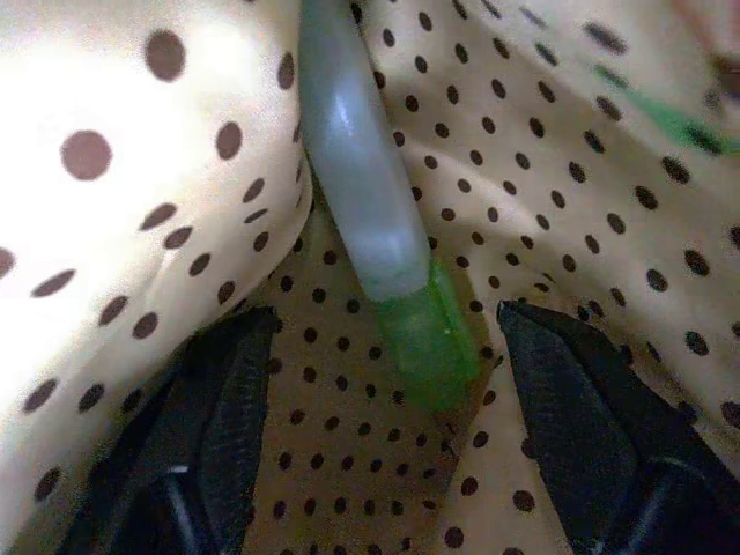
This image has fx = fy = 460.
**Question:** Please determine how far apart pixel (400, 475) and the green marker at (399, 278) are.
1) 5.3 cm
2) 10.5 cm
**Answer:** 1

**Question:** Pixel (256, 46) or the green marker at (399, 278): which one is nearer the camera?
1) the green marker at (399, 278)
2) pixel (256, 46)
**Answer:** 2

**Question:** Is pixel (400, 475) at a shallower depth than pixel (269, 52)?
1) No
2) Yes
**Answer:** 1

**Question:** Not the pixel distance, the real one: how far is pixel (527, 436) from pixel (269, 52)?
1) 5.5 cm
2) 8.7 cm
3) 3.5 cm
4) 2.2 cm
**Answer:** 2

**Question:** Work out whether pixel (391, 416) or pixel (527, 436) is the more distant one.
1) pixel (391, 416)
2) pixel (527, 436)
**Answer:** 1

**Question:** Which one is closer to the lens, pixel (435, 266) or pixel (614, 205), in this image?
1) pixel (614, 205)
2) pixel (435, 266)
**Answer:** 1

